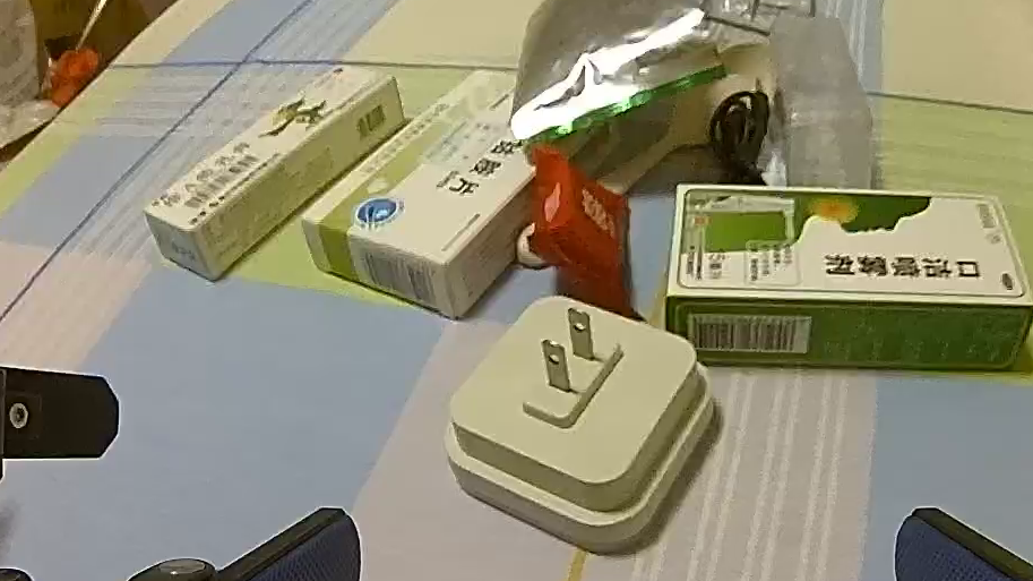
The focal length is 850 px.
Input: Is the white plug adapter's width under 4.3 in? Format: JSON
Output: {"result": true}
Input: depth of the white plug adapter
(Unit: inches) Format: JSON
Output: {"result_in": 8.7}
